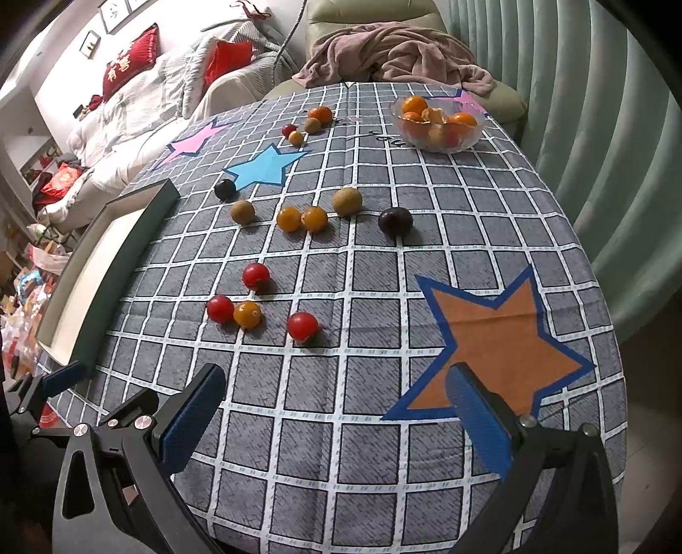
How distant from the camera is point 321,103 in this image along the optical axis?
438 millimetres

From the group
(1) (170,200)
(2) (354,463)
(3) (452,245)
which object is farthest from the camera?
(1) (170,200)

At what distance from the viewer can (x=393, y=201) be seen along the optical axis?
9.29 inches

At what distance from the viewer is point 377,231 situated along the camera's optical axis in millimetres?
218

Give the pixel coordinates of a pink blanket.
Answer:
(397, 56)

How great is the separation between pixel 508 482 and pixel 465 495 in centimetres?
9.9

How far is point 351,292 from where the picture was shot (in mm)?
188

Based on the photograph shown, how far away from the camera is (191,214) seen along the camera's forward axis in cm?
28.4

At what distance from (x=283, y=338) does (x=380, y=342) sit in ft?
0.217

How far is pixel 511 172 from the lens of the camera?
0.784 ft

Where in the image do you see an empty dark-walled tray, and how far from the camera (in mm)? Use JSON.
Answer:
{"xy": [128, 252], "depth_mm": 242}

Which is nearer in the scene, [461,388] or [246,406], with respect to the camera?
[461,388]

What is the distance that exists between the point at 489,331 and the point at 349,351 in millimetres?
97

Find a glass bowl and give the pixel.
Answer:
[439, 143]

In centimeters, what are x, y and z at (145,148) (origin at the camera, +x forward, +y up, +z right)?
(95.6, 75.0, -99.6)

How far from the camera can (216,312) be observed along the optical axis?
183 millimetres

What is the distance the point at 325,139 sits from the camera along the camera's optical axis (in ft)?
1.074

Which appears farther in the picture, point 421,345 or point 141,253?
point 141,253

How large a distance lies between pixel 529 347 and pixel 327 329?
5.70 inches

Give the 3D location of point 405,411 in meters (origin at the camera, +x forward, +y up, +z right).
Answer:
(0.139, -0.070, 0.042)
